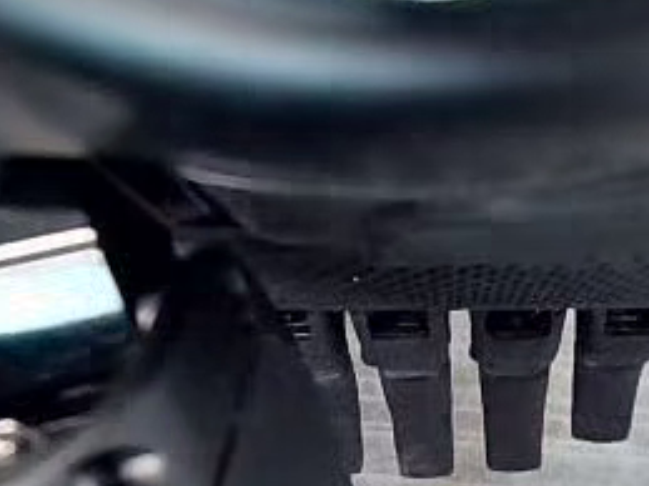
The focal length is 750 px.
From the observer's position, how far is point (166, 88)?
55mm

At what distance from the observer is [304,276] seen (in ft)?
0.28

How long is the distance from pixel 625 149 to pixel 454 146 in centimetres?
1.3

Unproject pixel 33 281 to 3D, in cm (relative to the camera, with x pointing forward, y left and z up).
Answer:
(5.7, 1.9, -0.3)

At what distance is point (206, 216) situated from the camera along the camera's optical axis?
0.224ft

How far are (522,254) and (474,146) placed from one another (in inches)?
0.82

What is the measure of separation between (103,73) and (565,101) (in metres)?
0.03

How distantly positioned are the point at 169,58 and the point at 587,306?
0.188ft

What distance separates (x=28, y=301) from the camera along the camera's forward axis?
57 mm

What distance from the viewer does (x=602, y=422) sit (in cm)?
16.4

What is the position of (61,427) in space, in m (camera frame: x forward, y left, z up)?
(0.049, 0.016, -0.011)

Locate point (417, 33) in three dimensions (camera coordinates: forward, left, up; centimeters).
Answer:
(5.2, -0.6, 1.4)

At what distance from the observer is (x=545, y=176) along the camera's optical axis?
0.192 ft

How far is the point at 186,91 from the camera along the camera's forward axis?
5.5 cm

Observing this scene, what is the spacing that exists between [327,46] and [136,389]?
25 mm

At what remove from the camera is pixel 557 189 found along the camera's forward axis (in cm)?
6.1

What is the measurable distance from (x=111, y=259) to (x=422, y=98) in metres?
0.03

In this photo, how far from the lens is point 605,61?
0.05 m
